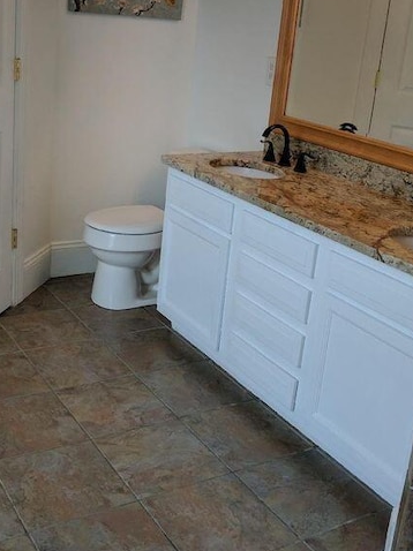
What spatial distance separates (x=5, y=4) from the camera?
9.31ft

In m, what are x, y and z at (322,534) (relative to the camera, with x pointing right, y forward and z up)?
(0.33, 2.13, -0.73)

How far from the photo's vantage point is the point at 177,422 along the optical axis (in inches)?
103

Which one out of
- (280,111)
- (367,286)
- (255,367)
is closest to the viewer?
(367,286)

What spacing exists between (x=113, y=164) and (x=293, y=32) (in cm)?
117

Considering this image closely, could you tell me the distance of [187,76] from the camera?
378 centimetres

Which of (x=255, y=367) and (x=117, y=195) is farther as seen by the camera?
(x=117, y=195)

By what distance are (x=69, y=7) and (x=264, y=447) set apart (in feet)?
7.08

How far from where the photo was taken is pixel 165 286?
324 cm

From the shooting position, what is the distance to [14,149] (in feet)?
10.3

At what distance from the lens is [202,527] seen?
2.11 metres

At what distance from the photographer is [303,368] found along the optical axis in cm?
249

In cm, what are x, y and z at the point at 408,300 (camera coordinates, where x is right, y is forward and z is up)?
(56, 206, -7)

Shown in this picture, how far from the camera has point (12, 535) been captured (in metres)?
1.99

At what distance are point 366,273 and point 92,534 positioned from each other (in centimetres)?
107

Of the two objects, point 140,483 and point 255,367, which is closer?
point 140,483

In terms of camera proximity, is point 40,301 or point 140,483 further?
point 40,301

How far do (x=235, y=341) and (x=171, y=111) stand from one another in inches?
59.8

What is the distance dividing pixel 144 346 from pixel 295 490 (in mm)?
1050

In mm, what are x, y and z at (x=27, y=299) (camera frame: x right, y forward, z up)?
(-858, 3467, -112)

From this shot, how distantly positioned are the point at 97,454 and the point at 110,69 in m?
1.98

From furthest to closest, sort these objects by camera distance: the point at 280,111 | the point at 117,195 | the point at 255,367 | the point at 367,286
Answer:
the point at 117,195
the point at 280,111
the point at 255,367
the point at 367,286

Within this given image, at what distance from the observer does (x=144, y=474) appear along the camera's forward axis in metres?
2.30
